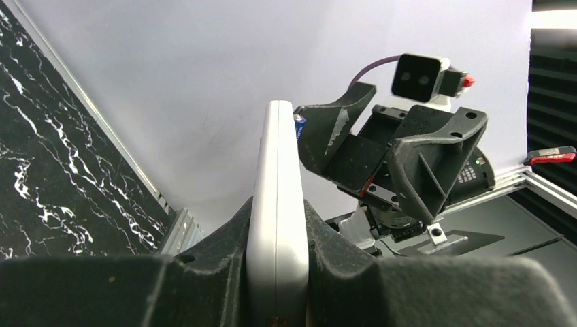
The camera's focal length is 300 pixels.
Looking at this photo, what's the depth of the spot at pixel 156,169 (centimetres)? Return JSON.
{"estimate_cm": 78.7}
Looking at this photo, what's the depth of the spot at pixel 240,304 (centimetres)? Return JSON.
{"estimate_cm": 8.1}
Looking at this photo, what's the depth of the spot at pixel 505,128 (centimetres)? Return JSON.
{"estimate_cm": 75.5}
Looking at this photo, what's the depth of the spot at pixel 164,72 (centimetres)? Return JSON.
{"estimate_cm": 67.2}
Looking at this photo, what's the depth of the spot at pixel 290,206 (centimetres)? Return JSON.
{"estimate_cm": 8.8}
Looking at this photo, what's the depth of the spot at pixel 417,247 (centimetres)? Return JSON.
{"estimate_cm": 87.4}
